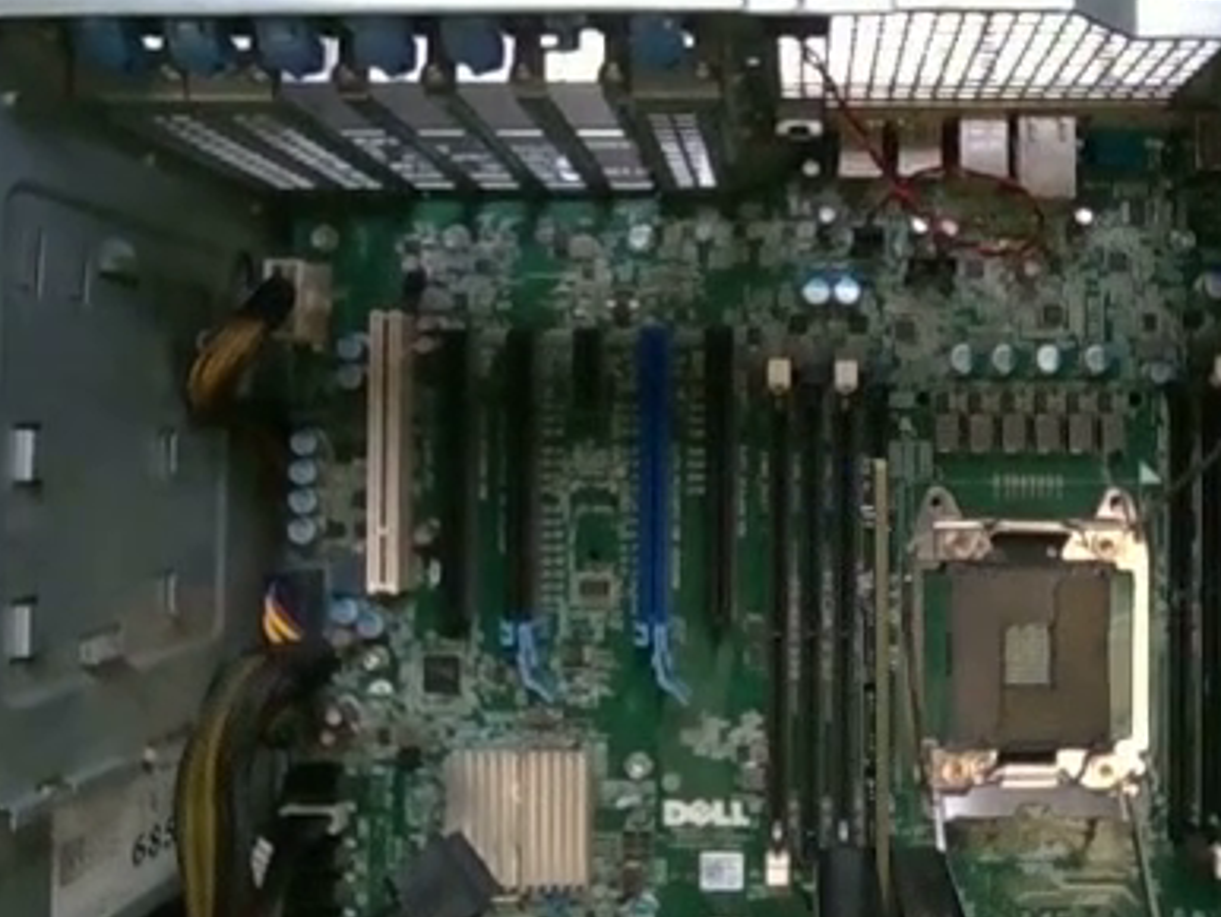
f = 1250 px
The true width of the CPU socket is 72mm.
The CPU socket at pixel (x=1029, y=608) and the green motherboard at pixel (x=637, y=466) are 130mm apart.
